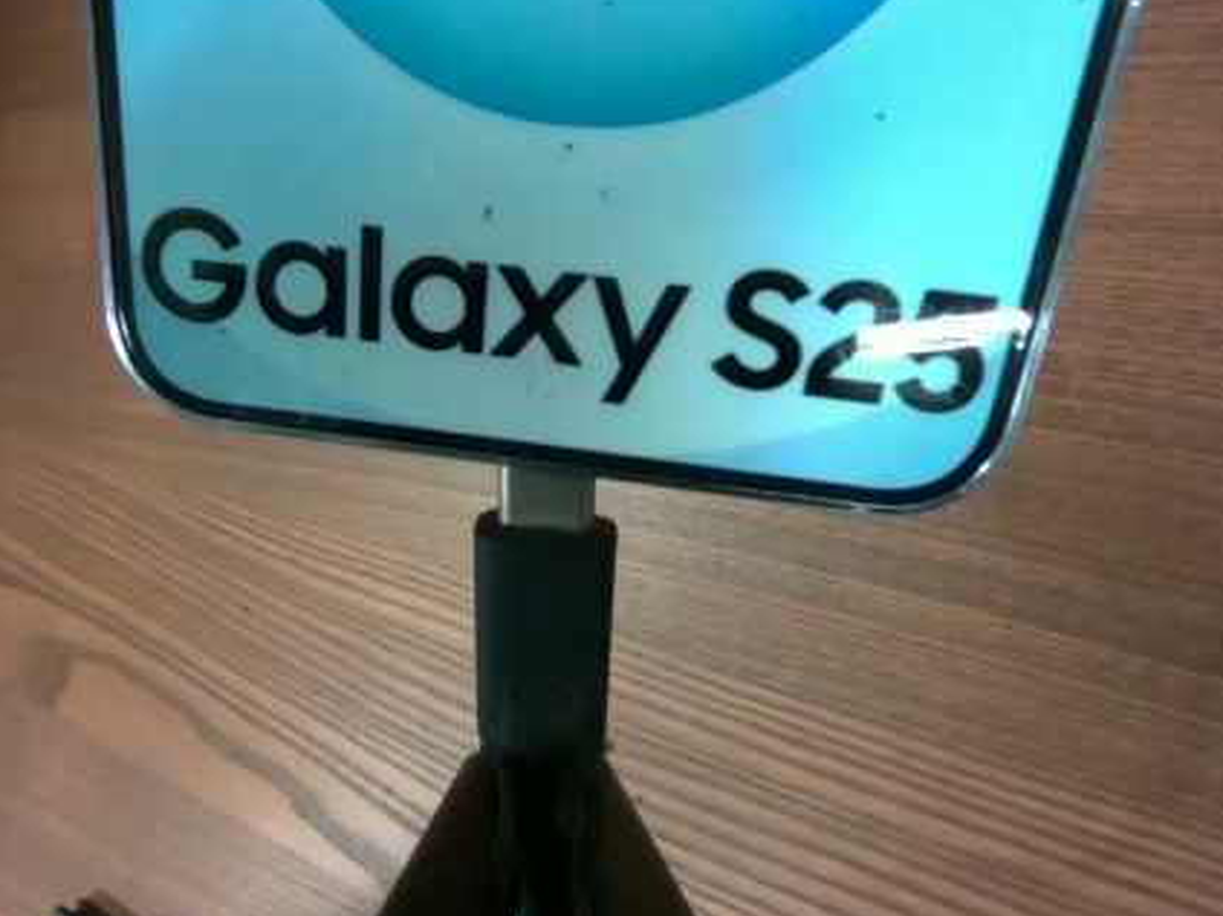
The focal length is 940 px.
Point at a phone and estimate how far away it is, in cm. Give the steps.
Position in the image: (602, 206)
Edges: (105, 222), (1074, 222)
Span in pixels = 1074 - 105 = 969 px
Actual span: about 6.5 cm
Distance = focal length * actual span / span in pixels = 940 * 6.5 / 969 = 6.3 cm
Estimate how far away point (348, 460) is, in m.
0.461
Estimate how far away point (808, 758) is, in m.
0.330
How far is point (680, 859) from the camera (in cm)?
34.7
